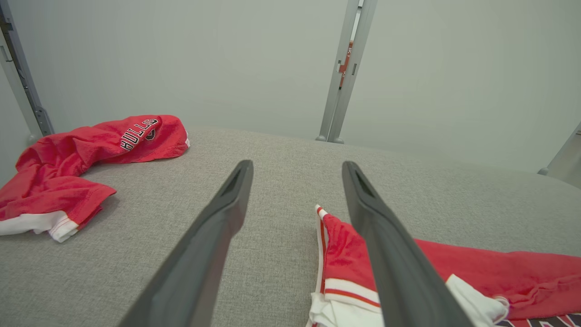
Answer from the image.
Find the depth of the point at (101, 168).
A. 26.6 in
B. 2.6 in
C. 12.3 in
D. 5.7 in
C.

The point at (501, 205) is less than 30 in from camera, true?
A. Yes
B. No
A.

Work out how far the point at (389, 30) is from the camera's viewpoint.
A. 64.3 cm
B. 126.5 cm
A.

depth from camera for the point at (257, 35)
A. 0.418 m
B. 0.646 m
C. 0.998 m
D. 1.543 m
B.

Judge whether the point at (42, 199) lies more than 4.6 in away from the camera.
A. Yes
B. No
A.

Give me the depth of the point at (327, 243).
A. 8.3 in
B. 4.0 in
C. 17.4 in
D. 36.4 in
A.

